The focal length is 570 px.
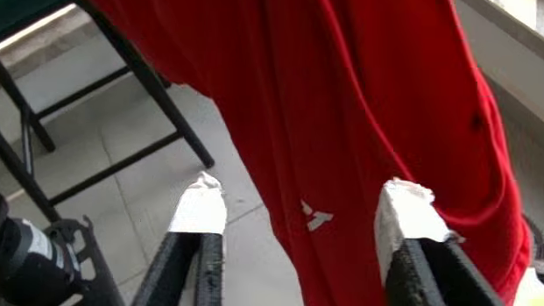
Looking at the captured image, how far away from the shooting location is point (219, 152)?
4.875 feet

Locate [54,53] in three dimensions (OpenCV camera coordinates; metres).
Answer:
(-0.598, -0.270, 1.572)

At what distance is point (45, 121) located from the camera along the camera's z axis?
1.744m

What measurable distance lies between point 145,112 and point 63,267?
108.2 cm

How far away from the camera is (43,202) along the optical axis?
133.4 centimetres

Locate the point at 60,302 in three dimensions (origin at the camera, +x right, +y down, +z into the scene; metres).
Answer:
(-0.250, 0.176, 0.644)

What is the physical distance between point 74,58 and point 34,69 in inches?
4.41

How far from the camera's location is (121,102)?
175.7 cm

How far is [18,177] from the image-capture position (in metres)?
1.277

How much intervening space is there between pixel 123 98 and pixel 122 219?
1.582 feet

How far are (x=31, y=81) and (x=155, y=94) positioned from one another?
525 mm

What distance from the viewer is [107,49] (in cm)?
164.8

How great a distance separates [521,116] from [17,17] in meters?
1.024

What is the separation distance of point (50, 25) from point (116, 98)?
0.299 metres

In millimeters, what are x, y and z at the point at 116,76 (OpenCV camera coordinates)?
(-459, -221, 1681)

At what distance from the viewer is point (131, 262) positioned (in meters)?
1.328

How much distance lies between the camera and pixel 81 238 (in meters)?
0.707

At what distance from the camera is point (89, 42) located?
1.628 metres
